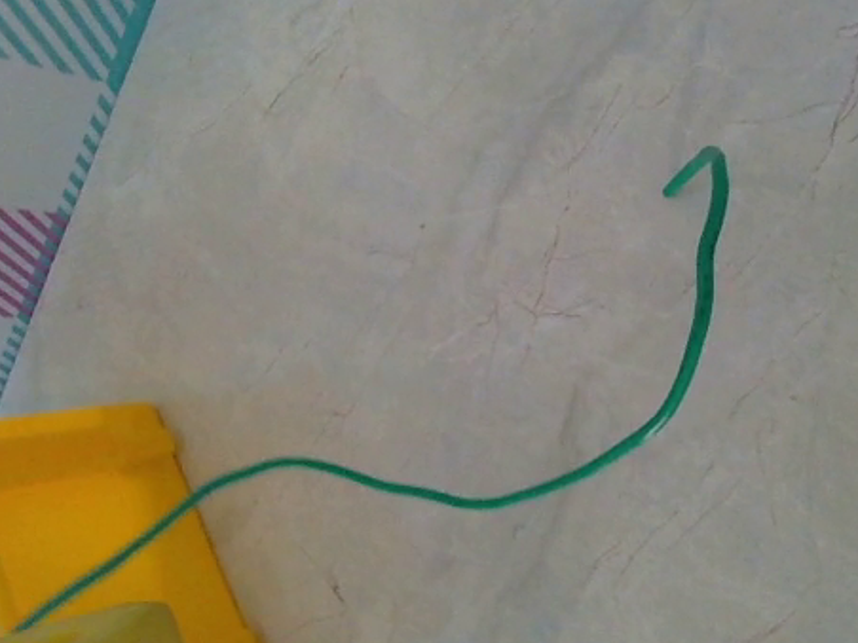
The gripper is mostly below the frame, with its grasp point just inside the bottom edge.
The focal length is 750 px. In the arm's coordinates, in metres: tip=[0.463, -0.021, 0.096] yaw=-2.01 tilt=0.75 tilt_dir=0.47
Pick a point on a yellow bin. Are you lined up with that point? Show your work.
Yellow bin: at (50, 490)
Spot straight below the gripper: (779, 514)
Gap right in the picture ≈ -0.246 m
Gap up in the picture ≈ -0.015 m, ignoring height (the point only appears above the landing spot because of the viewpoint)
Picture right, in the arm's axes = (cos(yaw), sin(yaw)) = (cos(-2.01), sin(-2.01)) = (-0.425, -0.905)
Picture up, in the arm's axes = (-sin(yaw), cos(yaw)) = (0.905, -0.425)
Move = gap right × picture right + gap up × picture up = -0.246 × (-0.425, -0.905) + (-0.015) × (0.905, -0.425) = (0.091, 0.229) m
Target = tip + move = (0.463, -0.021) + (0.091, 0.229) = (0.554, 0.208) m
Distance to move = √(0.091² + 0.229²) = 0.246 m
Lined up (within 0.02 m)? 0.246 ≥ 0.02, so no
